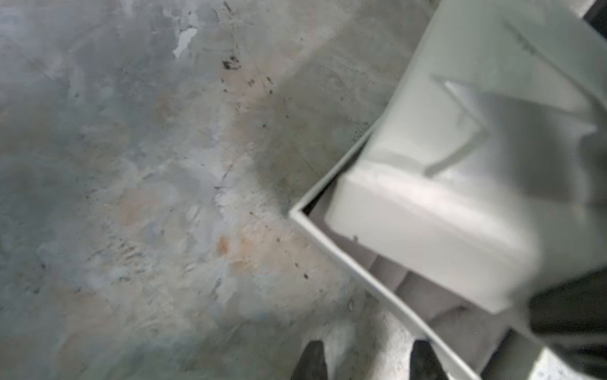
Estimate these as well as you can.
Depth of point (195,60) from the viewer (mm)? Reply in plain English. Roughly 123 millimetres from the viewpoint.
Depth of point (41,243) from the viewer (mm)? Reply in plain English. Roughly 118 millimetres from the viewpoint.
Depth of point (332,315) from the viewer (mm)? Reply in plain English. Roughly 116 millimetres from the viewpoint.
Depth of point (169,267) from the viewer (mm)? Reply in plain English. Roughly 117 millimetres from the viewpoint.
